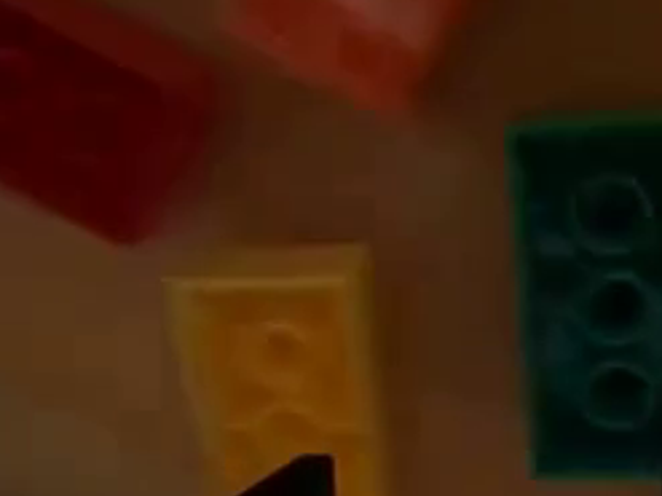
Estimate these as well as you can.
Weighing the point at 641,328 against the point at 373,143 for camera distance, the nearer is the point at 641,328.
Seen from the camera, the point at 454,100 lies at a depth of 16 centimeters.
The distance from the camera to the point at 454,97 is 16 centimeters.
The point at 510,9 is at a depth of 15 centimeters.
Between the point at 159,382 and the point at 261,400, the greater distance from the camera belongs to the point at 159,382.
The segment joining the point at 454,100 and the point at 261,400 has a length of 7 centimeters.
The distance separating the point at 641,328 and the point at 454,97 is roughly 5 centimeters.
